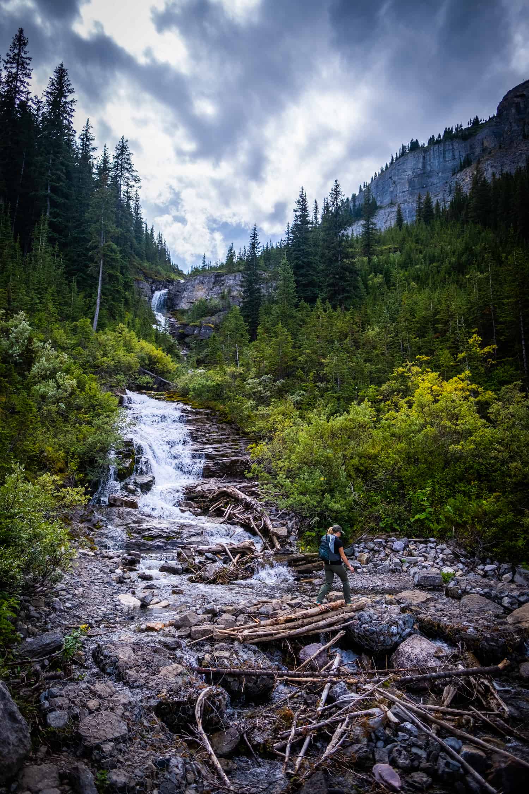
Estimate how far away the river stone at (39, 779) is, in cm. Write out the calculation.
Endpoints: (18, 779), (59, 779)
Real size ≈ 37.9 cm
Size in the image = 59 − 18 = 41 px
Focal length ≈ 360 px
Distance from the camera = focal length × real size / size in the image = 360 × 37.9 / 41 = 332.8 cm
